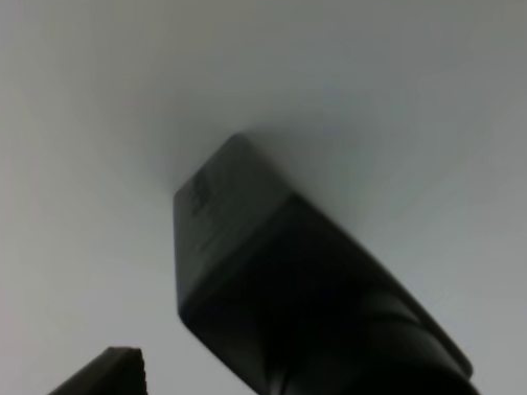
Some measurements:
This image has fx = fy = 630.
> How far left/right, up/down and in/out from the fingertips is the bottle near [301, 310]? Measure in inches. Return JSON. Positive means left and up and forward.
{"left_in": 0.3, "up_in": 0.3, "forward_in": 0.2}
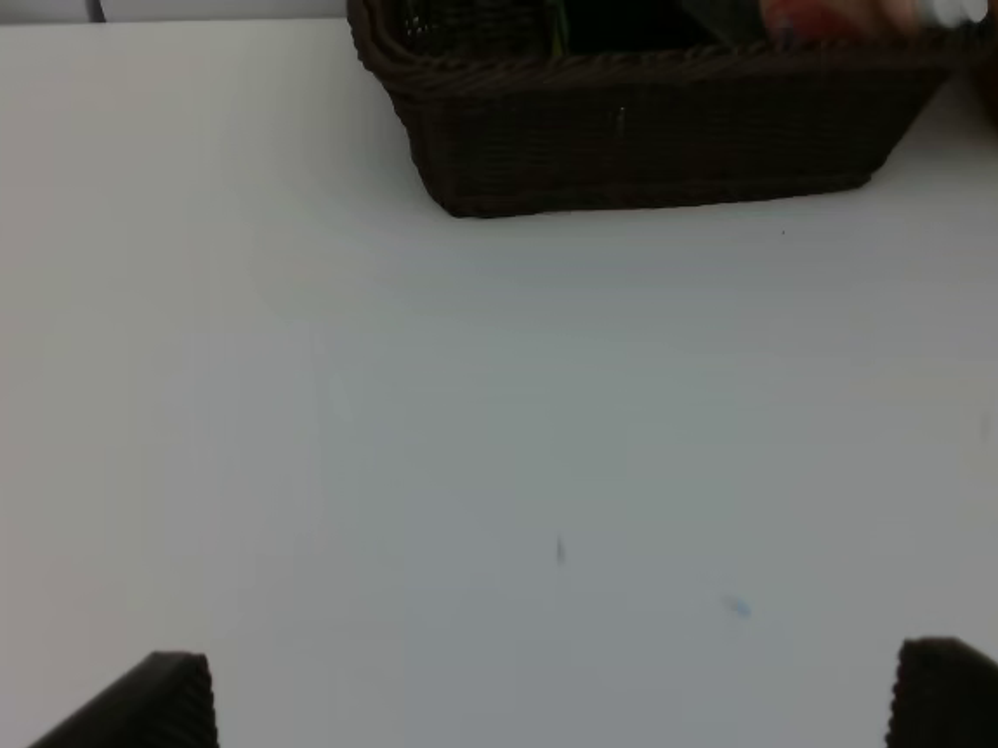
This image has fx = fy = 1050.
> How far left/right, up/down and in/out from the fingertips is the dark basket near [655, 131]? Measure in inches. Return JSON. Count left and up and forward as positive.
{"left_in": -2.3, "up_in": 0.3, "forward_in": 15.8}
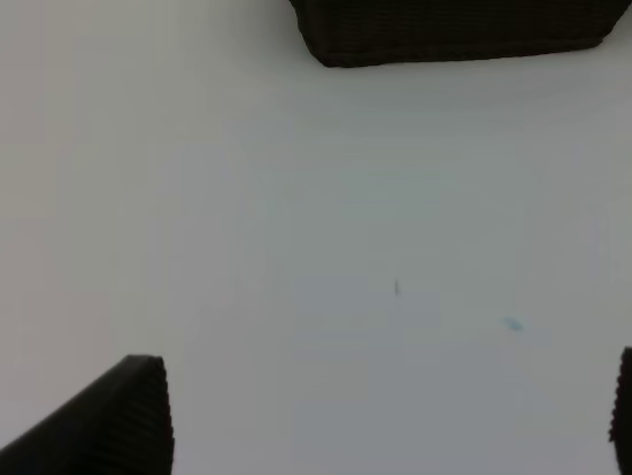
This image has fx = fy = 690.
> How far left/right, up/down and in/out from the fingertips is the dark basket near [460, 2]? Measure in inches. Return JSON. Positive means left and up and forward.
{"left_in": -2.3, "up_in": 0.5, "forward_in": 15.6}
